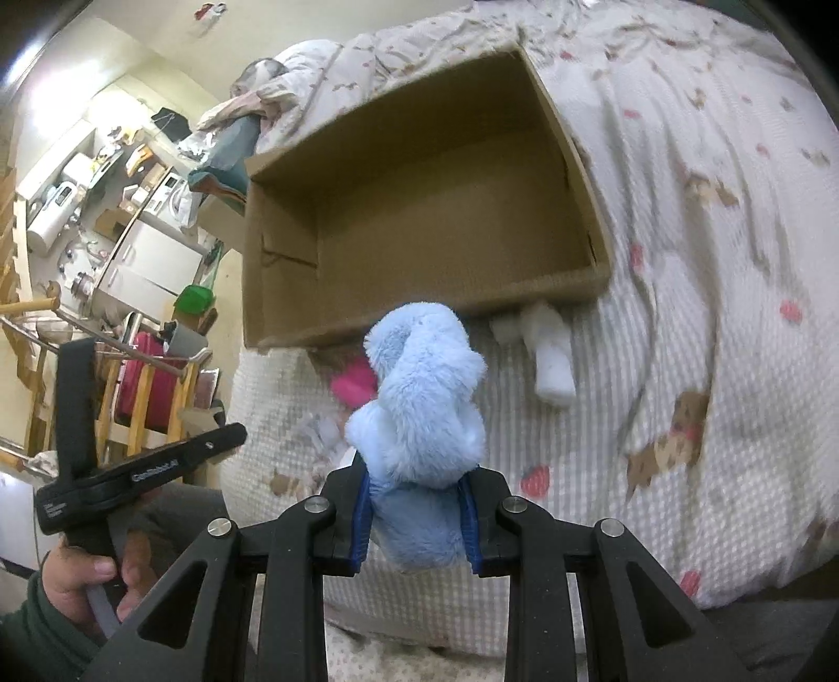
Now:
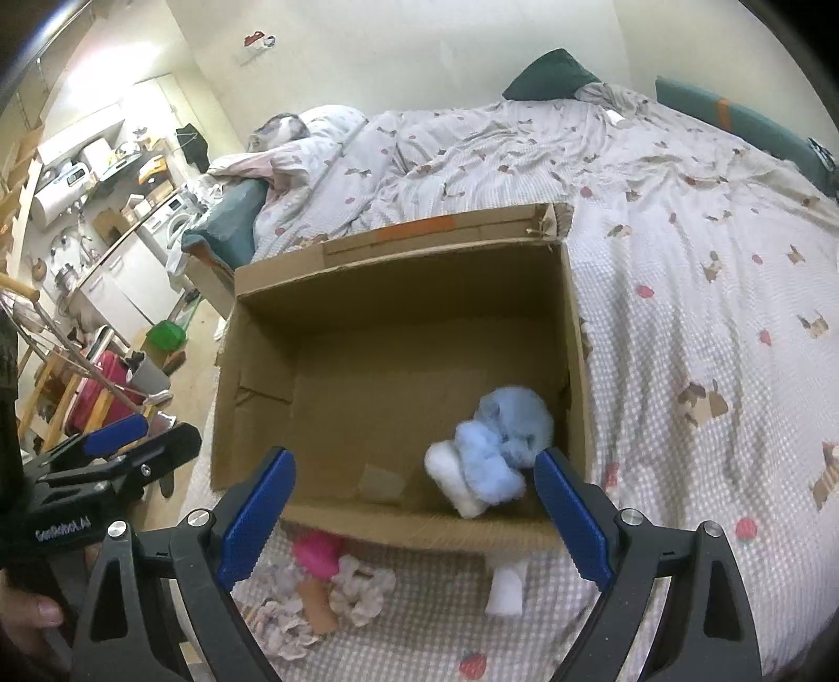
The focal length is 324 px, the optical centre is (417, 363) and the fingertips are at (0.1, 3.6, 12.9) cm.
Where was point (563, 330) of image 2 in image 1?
[548, 125]
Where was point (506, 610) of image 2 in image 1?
[557, 388]
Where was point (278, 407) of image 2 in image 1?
[305, 270]
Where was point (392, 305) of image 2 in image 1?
[393, 146]
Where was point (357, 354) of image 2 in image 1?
[371, 203]
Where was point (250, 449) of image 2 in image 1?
[282, 303]
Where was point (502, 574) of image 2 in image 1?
[544, 351]
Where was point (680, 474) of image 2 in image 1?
[704, 244]
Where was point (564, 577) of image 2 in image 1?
[613, 350]
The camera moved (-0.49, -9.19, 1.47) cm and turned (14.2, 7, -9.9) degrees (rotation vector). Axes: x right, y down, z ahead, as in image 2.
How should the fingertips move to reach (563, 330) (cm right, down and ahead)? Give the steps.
Same point in image 1: (548, 125)
Lens distortion: too large to triangulate
Depth by eye ≈ 20.8 cm
Right of the camera ≈ 10.2 cm
Down from the camera ≈ -2.3 cm
From the fingertips = (right, down, depth) − fingertips = (10.2, -2.3, 20.8) − (0.1, 3.6, 12.9) = (10.1, -5.9, 7.9) cm
Is that point where the fingertips would close? no
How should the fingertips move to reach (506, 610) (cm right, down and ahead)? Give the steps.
Same point in image 1: (557, 388)
Lens distortion: too large to triangulate
Depth by eye ≈ 15.9 cm
Right of the camera ≈ 5.8 cm
Down from the camera ≈ 16.0 cm
From the fingertips = (right, down, depth) − fingertips = (5.8, 16.0, 15.9) − (0.1, 3.6, 12.9) = (5.7, 12.4, 3.0) cm
Is that point where the fingertips would close? no
